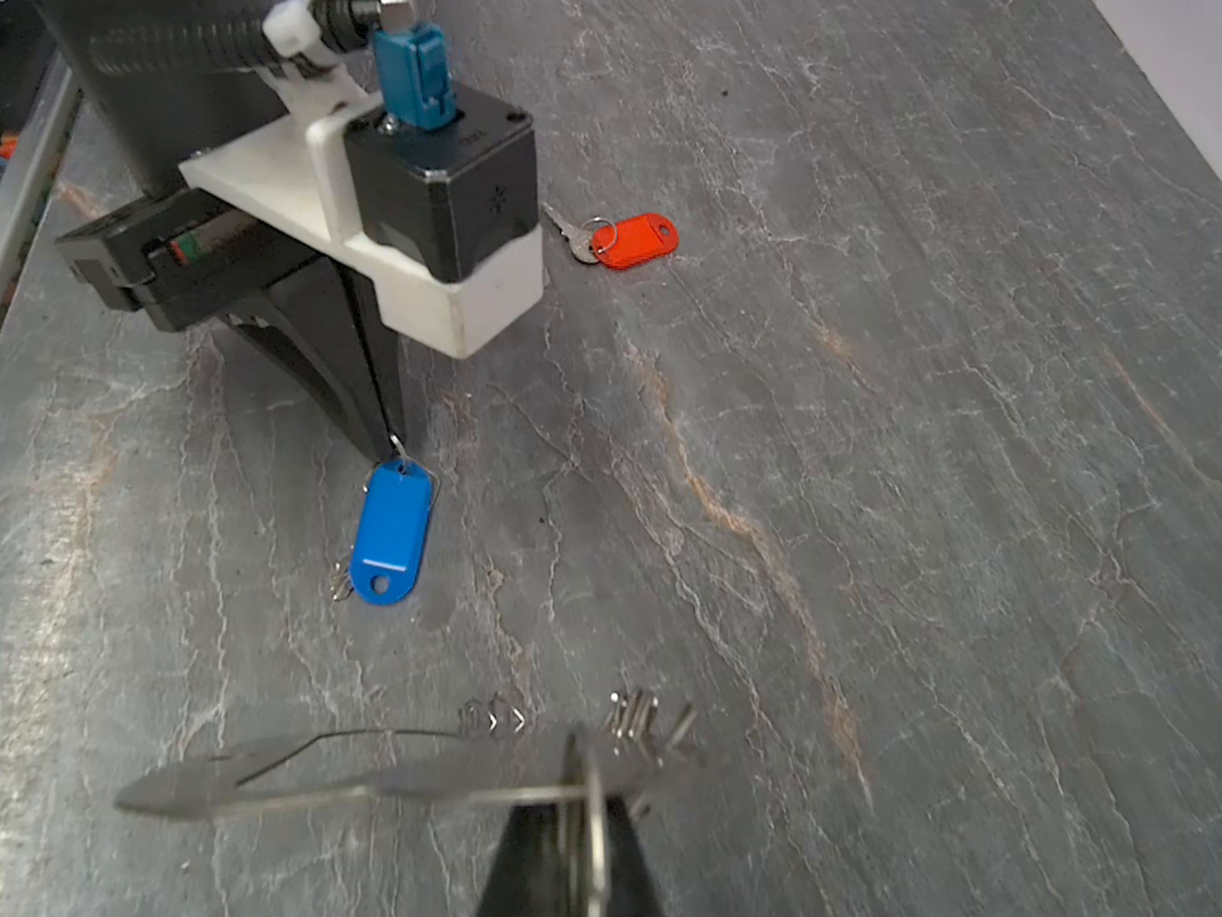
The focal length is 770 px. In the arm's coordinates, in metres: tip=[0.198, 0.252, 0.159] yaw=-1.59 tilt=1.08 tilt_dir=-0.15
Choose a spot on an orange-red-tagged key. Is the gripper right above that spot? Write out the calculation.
Orange-red-tagged key: pixel (633, 238)
Where the gripper would land: (551, 824)
Gap right in the image ~ 0.075 m
Gap up in the image ~ 0.243 m
Image right, in the arm's axes = (cos(yaw), sin(yaw)) = (cos(-1.59), sin(-1.59)) = (-0.019, -1.000)
Image up, in the arm's axes = (-sin(yaw), cos(yaw)) = (1.000, -0.019)
Move = gap right * image right + gap up * image up = 0.075 * (-0.019, -1.000) + 0.243 * (1.000, -0.019) = (0.242, -0.080) m
Target = tip + move = (0.198, 0.252) + (0.242, -0.080) = (0.440, 0.172) m
Distance to move = sqrt(0.242**2 + (-0.080)**2) = 0.255 m
Lined up (within 0.02 m)? 0.255 >= 0.02, so no
